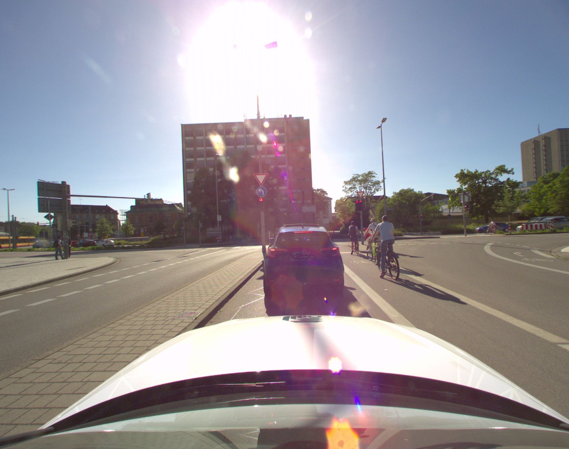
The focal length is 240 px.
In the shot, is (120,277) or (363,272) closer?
(363,272)

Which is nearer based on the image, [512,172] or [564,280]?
[564,280]

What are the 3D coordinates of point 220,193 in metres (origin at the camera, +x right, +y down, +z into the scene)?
(-13.39, -6.60, 51.91)

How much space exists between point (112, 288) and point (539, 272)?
1259cm

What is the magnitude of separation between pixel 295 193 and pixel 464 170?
47.3m

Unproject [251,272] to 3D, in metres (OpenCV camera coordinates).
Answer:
(-1.01, 1.49, 7.58)

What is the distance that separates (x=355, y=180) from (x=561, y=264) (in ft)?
203

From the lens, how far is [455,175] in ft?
150

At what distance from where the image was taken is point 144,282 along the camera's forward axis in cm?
759

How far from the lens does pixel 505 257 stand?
9545mm

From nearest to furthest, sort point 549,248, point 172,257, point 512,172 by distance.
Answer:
point 549,248 → point 172,257 → point 512,172

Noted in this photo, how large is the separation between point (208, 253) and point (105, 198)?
44.7 ft

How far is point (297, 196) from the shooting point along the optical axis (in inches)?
3138

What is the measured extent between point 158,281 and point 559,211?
68.2 meters

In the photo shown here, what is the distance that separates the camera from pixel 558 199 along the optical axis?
145 ft

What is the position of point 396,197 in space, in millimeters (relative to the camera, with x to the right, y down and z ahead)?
(20484, -4916, 42439)

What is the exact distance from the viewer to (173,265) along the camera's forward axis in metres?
11.4

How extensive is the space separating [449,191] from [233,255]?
48544mm

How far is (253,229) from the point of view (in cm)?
6558

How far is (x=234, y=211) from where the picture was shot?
50867 mm

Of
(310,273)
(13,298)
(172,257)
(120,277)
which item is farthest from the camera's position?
(172,257)

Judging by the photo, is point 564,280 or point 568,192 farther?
point 568,192

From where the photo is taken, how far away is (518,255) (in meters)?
9.99
